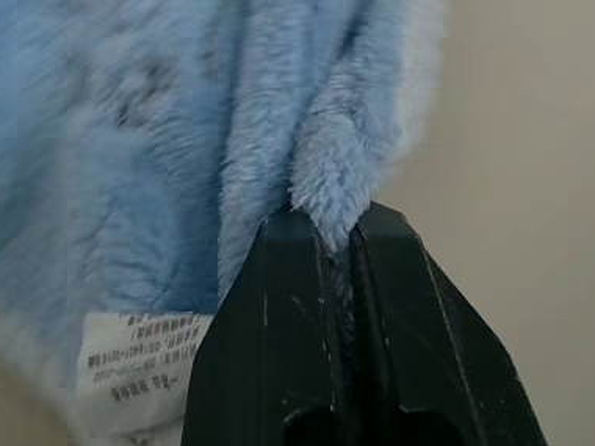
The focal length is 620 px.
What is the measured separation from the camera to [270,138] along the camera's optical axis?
8.7 cm

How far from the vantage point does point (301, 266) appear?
2.84 inches

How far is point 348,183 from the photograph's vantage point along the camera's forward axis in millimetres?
82

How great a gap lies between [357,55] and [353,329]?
1.61 inches

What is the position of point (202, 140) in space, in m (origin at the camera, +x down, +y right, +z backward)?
(-0.013, -0.015, -0.095)

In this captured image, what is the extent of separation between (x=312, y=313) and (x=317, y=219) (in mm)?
16

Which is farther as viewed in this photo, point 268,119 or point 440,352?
point 268,119

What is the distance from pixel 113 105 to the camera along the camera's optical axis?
0.10m

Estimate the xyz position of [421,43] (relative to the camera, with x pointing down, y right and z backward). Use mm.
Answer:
(-28, 19, -96)

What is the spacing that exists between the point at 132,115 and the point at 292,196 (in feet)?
0.11

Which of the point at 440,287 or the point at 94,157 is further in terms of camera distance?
the point at 94,157

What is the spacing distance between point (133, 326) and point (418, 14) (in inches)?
2.51

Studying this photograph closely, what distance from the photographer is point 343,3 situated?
9.4cm

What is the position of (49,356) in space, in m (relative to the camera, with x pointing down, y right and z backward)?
(0.022, -0.040, -0.101)

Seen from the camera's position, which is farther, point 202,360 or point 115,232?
point 115,232

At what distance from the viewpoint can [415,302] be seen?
69 mm

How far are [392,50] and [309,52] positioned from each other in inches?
0.49

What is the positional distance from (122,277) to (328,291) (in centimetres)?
3.4

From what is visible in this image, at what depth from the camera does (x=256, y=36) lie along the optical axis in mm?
92

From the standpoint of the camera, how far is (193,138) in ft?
0.31

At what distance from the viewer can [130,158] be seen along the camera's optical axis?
3.83 inches
